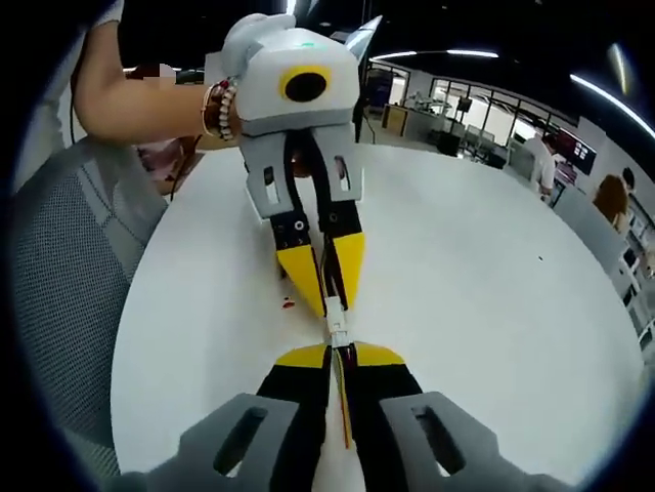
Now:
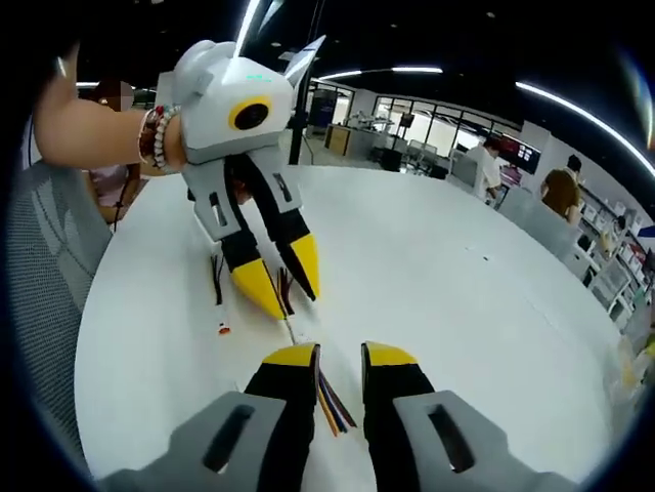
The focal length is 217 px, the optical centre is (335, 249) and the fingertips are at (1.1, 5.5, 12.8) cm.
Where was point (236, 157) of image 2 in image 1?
[297, 132]
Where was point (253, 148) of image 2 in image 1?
[314, 124]
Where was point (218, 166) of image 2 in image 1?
[277, 140]
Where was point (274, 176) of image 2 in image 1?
[335, 159]
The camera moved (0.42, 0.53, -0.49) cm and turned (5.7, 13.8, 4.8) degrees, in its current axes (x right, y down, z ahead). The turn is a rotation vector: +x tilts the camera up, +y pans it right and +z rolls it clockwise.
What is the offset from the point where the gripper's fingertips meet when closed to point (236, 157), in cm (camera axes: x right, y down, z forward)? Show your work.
In image 1: (297, 132)
Lens distortion: too large to triangulate
Depth by eye ≈ 15.1 cm
Right of the camera ≈ -8.0 cm
Down from the camera ≈ -7.4 cm
Offset = (right, down, depth) - fingertips = (-8.0, -7.4, 15.1) - (1.1, 5.5, 12.8) = (-9.1, -12.9, 2.3) cm
If I closed now, would that point be between the fingertips? no
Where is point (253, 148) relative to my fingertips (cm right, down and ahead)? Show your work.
In image 1: (314, 124)
Lens distortion: too large to triangulate
Depth by eye ≈ 14.5 cm
Right of the camera ≈ -6.3 cm
Down from the camera ≈ -7.8 cm
Offset = (right, down, depth) - fingertips = (-6.3, -7.8, 14.5) - (1.1, 5.5, 12.8) = (-7.4, -13.3, 1.7) cm
If I closed now, would that point be between the fingertips? no
